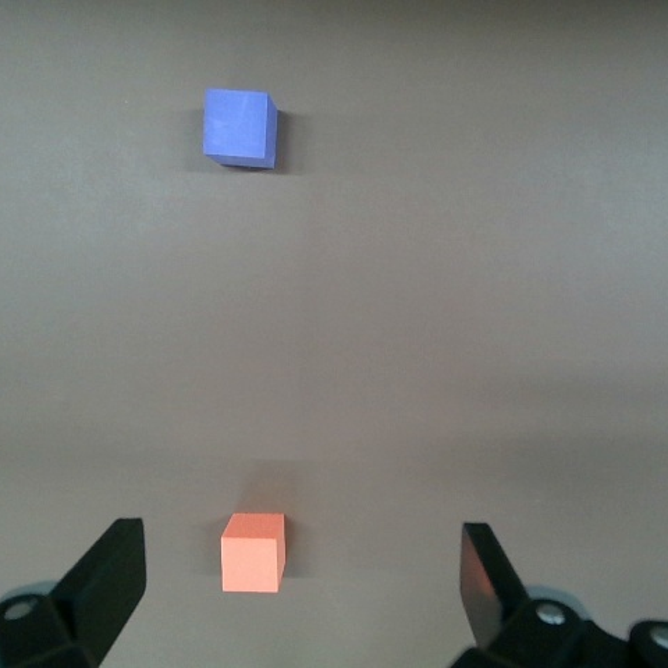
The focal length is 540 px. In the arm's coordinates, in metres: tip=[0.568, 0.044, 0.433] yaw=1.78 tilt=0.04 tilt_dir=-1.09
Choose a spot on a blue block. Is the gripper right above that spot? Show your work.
Blue block: at (238, 117)
Where the gripper would land: (342, 340)
Gap right in the picture ~ -0.094 m
Gap up in the picture ~ 0.222 m
Picture right, in the arm's axes = (cos(yaw), sin(yaw)) = (cos(1.78), sin(1.78)) = (-0.208, 0.978)
Picture up, in the arm's axes = (-sin(yaw), cos(yaw)) = (-0.978, -0.208)
Move = gap right * picture right + gap up * picture up = -0.094 * (-0.208, 0.978) + 0.222 * (-0.978, -0.208) = (-0.198, -0.138) m
Goal = tip + move = (0.568, 0.044) + (-0.198, -0.138) = (0.370, -0.094) m
Length of the move = sqrt((-0.198)**2 + (-0.138)**2) = 0.241 m
Lined up (within 0.02 m)? 0.241 >= 0.02, so no
